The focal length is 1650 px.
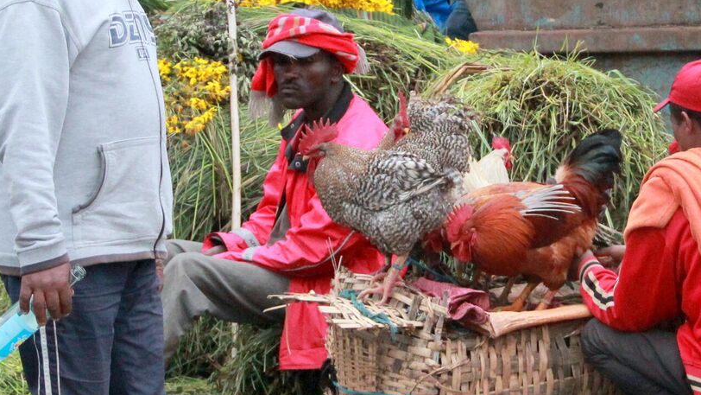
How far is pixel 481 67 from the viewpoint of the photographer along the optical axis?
21.0ft

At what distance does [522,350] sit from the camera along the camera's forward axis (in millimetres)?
5056

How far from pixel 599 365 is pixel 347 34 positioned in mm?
1365

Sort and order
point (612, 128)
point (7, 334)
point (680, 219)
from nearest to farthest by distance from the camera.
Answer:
point (7, 334) → point (680, 219) → point (612, 128)

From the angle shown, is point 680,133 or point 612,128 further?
point 612,128

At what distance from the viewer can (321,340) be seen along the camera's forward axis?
5563 mm

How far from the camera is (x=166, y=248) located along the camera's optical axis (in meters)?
3.88

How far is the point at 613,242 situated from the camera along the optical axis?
5.88 meters

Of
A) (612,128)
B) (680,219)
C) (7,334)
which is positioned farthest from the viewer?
(612,128)

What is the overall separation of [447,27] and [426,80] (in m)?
1.19

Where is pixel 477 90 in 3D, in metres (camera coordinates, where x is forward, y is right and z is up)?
(6.25, 0.48, 0.41)

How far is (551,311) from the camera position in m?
5.12

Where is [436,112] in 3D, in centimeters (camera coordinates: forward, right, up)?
(510, 27, 26)

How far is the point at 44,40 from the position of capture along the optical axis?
3583 millimetres

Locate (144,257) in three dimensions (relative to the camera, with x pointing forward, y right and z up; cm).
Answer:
(378, -47, -14)

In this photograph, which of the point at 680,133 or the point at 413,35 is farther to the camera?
the point at 413,35

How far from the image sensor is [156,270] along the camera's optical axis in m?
3.91

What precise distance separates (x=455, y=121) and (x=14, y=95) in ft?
6.19

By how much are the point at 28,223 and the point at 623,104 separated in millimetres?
3442

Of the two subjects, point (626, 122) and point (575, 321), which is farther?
point (626, 122)

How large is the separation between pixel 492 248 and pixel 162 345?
1480 millimetres

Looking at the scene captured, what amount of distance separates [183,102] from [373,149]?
142 centimetres

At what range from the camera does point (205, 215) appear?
6.47 metres
